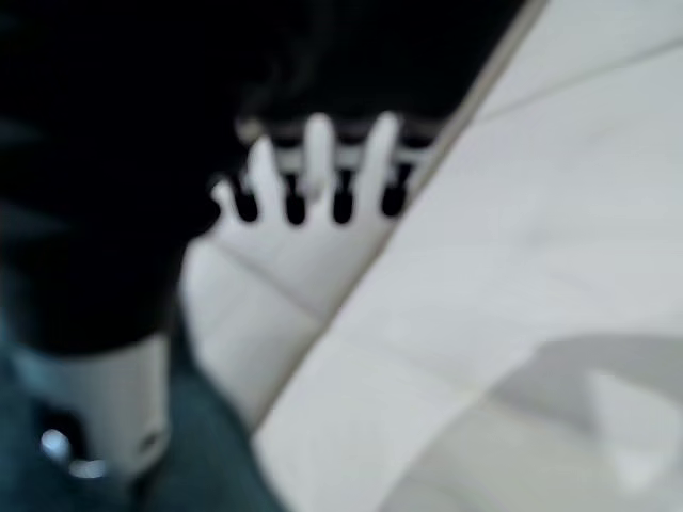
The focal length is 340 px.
**Question:** Where along the depth axis is point (x=589, y=387), counting from the camera?
**Answer:** roughly 15.2 cm

**Question:** Compute the depth of point (x=78, y=396) in camera coordinates.
**Answer:** roughly 6.1 cm

**Question:** Quick check: how far is point (x=144, y=440) from point (x=78, y=396)?
**Answer:** roughly 1.9 cm

**Question:** Check which of point (x=665, y=470) and point (x=380, y=107) is farther from the camera.
**Answer:** point (x=665, y=470)

**Question:** What is the distance between point (x=665, y=470) and point (x=589, y=387), measured point to point?
**Answer:** roughly 3.7 cm

**Question:** Has point (x=447, y=433) got more than 40 cm of space between it and the camera?
**Answer:** no

